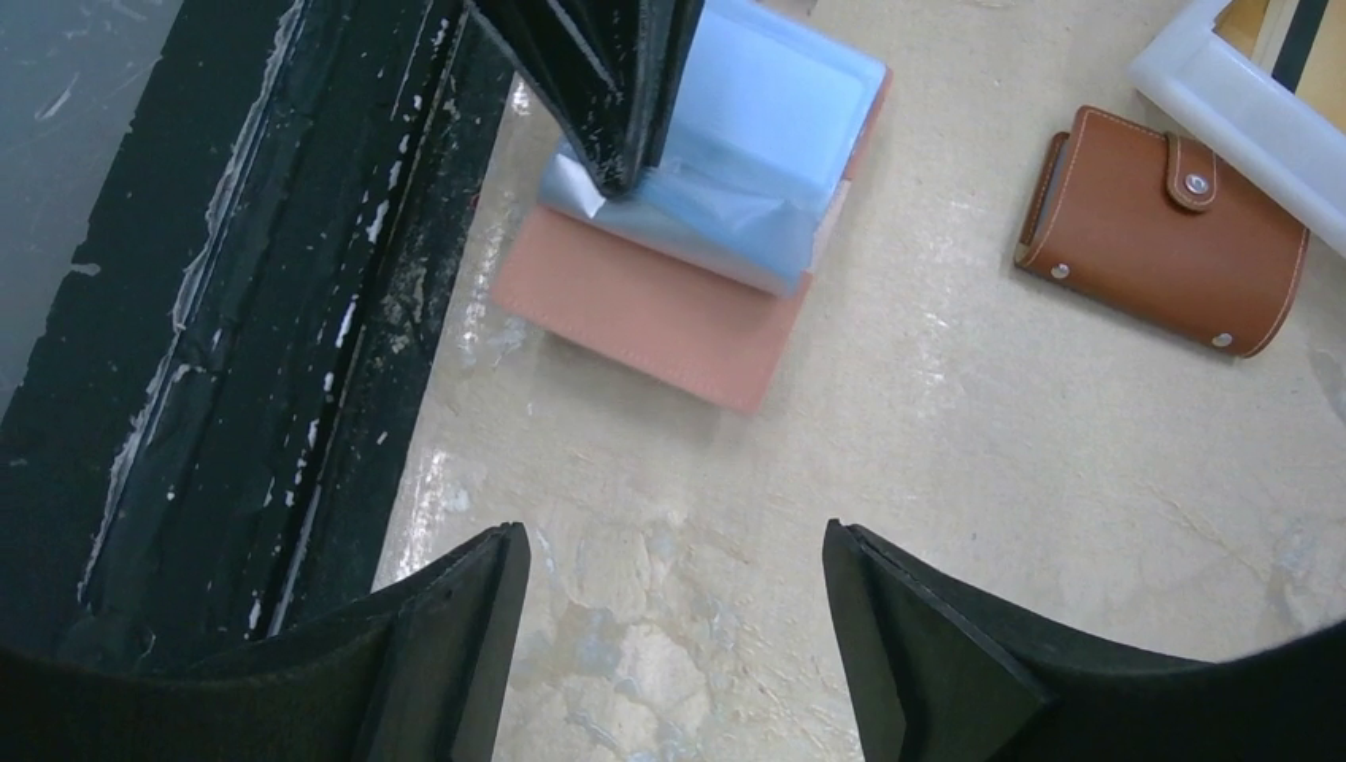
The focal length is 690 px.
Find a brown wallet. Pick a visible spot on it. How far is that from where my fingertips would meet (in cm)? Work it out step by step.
Where the fingertips would meet: pixel (674, 558), depth ~ 14.6 cm
Brown wallet: pixel (1156, 230), depth ~ 28.0 cm
Forward = object depth - fingertip depth = 28.0 - 14.6 = 13.4 cm
Right of the fingertips ~ 19.6 cm
Down from the fingertips ~ -10.1 cm
Distance = sqrt(forward**2 + right**2 + down**2) = sqrt(13.4**2 + 19.6**2 + (-10.1)**2) = 25.8 cm
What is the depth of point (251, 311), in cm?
27.5
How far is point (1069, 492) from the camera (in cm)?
27.6
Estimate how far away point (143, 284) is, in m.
0.27
